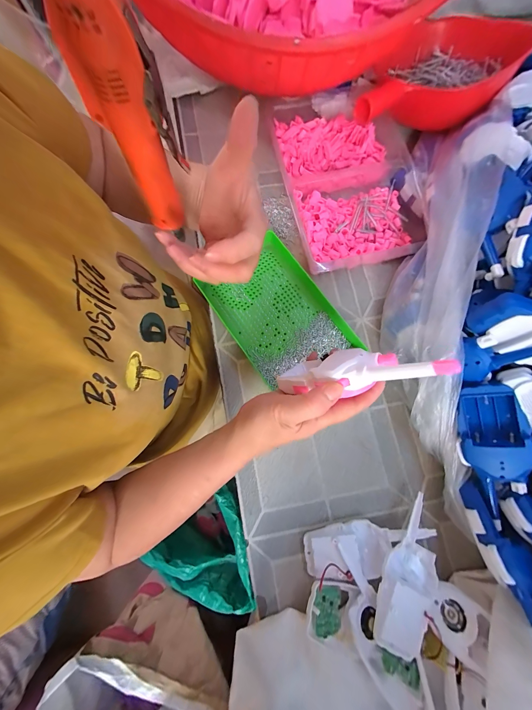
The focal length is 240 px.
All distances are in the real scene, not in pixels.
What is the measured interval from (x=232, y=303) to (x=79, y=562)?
1.115 ft

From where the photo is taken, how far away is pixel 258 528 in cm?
33.1

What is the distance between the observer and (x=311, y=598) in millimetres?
278

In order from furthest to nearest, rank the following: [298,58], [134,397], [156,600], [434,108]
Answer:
[156,600], [434,108], [298,58], [134,397]

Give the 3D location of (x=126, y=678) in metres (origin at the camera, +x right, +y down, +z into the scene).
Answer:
(-0.300, 0.695, 0.521)

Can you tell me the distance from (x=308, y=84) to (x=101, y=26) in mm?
377

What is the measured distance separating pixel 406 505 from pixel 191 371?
0.365 metres

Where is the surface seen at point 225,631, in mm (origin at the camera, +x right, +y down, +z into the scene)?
(-118, 794, 696)

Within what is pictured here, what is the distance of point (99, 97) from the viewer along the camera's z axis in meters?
0.155

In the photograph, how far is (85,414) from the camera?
0.192 metres

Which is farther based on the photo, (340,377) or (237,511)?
(237,511)

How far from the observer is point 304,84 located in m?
0.372

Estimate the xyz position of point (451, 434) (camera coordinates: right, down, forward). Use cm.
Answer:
(23.5, 10.1, 30.7)

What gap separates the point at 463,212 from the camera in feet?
1.035

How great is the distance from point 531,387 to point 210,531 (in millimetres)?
948

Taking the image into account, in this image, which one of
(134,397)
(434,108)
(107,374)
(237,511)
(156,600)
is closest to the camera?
(107,374)

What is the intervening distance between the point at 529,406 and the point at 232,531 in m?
0.632

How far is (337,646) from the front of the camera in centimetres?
30.4

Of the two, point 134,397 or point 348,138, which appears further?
point 348,138

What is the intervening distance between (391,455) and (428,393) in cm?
10.9

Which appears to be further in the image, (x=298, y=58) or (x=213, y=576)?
(x=213, y=576)

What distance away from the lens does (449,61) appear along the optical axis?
431mm

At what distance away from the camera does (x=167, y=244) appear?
0.213 meters
